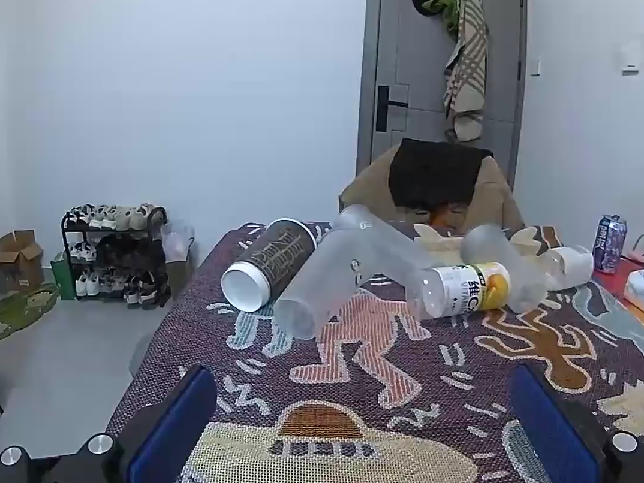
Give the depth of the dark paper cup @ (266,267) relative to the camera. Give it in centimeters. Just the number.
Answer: 43.2
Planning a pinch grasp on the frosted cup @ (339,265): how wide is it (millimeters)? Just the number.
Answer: 69
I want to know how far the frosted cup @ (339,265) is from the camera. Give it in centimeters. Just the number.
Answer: 44.7
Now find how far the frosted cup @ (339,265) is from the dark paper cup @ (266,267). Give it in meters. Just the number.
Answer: 0.088
